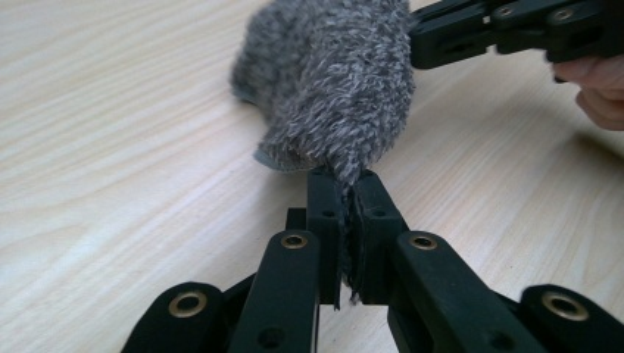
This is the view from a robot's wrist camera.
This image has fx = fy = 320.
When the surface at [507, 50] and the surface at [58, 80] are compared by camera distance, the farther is the surface at [58, 80].
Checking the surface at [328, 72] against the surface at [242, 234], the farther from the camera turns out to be the surface at [242, 234].
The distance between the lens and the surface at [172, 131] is 7 inches.
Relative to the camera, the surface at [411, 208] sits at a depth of 7 inches.
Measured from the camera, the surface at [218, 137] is 7 inches away.
